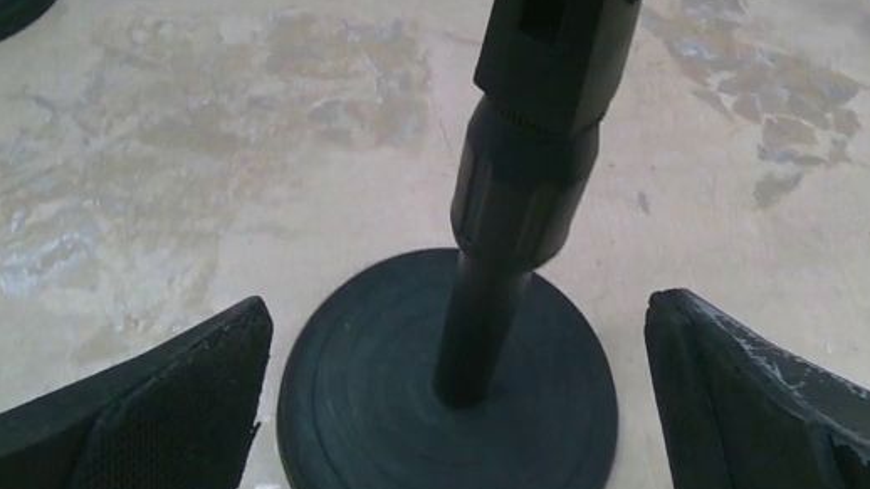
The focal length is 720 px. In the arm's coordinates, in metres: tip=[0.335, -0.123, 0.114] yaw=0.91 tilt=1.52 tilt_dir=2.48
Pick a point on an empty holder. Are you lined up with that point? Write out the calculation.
Empty holder: at (445, 422)
Going straight down, the gripper lands at: (468, 307)
Error right in the image ≈ 0.002 m
Error up in the image ≈ 0.008 m, ignoring height (the point only appears below the landing spot because of the viewpoint)
Image right, in the arm's axes = (cos(yaw), sin(yaw)) = (cos(0.91), sin(0.91)) = (0.614, 0.790)
Image up, in the arm's axes = (-sin(yaw), cos(yaw)) = (-0.790, 0.614)
Move = error right · image right + error up · image up = 0.002 · (0.614, 0.790) + 0.008 · (-0.790, 0.614) = (-0.005, 0.006) m
Target = tip + move = (0.335, -0.123) + (-0.005, 0.006) = (0.330, -0.117) m
Distance to move = √((-0.005)² + 0.006²) = 0.008 m
Lined up (within 0.02 m)? 0.008 < 0.02, so yes
